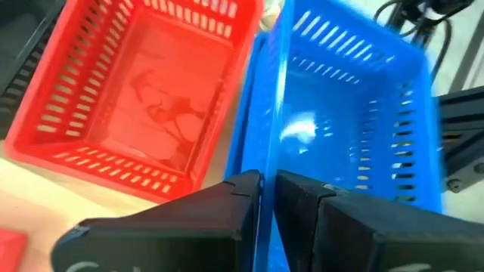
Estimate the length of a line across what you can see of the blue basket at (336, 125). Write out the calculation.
Actual size ≈ 13.6 cm
Edges: (233, 138), (436, 126)
Apparent size = √((436 - 233)² + (138 - 126)²) = 203 px
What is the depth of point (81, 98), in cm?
18.4
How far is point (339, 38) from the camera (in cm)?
18.1
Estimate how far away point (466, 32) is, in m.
0.450
